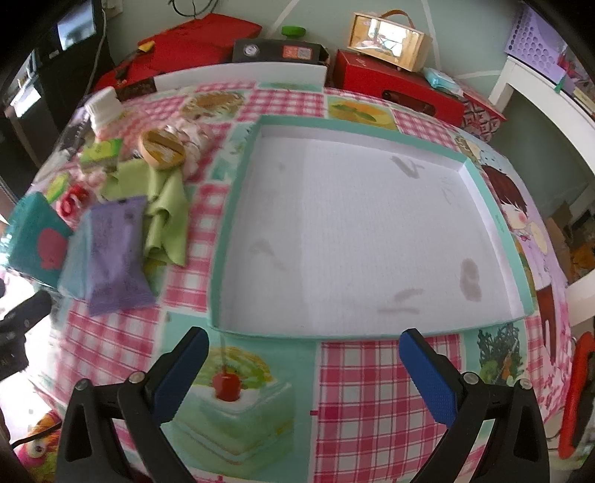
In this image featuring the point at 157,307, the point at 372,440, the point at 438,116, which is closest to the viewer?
the point at 372,440

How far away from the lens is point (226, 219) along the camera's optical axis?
0.555 feet

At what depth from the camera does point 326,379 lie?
5.44 inches

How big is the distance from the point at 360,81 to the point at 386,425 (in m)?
0.588

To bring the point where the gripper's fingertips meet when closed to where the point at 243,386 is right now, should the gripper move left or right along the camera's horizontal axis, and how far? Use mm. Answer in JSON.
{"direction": "left", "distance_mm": 40}

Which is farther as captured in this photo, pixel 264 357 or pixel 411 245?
pixel 411 245

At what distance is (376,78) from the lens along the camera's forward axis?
14.74 inches

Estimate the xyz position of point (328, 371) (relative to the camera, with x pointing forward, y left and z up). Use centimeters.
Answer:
(14.1, -1.8, -7.5)

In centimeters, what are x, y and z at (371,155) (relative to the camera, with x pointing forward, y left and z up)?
(23.4, -8.0, 12.1)

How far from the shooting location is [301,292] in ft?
0.508

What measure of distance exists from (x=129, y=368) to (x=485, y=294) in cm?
31.4

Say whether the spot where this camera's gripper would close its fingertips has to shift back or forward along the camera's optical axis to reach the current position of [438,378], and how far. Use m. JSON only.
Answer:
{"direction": "back", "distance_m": 0.067}

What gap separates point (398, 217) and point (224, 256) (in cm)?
15.3

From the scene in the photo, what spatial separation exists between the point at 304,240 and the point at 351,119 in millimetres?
230

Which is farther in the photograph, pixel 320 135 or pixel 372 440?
pixel 320 135

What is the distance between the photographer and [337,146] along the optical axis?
0.239 m

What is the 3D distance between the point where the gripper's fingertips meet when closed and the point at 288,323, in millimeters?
19

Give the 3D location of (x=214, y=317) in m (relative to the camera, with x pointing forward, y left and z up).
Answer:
(0.139, 0.057, -0.037)

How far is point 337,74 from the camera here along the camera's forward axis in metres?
0.407

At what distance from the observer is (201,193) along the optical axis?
0.201 metres

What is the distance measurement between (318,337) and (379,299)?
5.2 centimetres

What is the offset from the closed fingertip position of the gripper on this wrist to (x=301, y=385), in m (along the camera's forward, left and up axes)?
(0.007, 0.001, -0.046)

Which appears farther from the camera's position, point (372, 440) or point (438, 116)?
point (438, 116)

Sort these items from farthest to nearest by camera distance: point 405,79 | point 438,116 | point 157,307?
1. point 438,116
2. point 405,79
3. point 157,307

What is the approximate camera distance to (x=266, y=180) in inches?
8.06

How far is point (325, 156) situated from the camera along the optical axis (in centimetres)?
22.7

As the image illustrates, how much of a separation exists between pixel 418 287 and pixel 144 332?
0.220 meters
